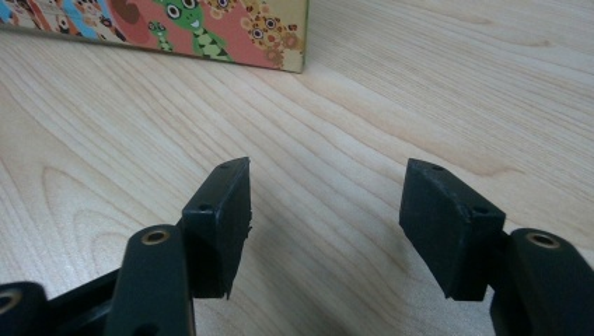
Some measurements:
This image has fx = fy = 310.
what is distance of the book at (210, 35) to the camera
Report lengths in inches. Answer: Approx. 6.1 in
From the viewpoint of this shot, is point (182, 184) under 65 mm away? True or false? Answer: False
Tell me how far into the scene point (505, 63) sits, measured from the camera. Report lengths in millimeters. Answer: Approx. 163 mm
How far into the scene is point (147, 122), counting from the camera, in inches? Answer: Approx. 5.8 in
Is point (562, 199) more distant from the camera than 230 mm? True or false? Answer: False
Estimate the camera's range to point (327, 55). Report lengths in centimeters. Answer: Approx. 17.0 cm
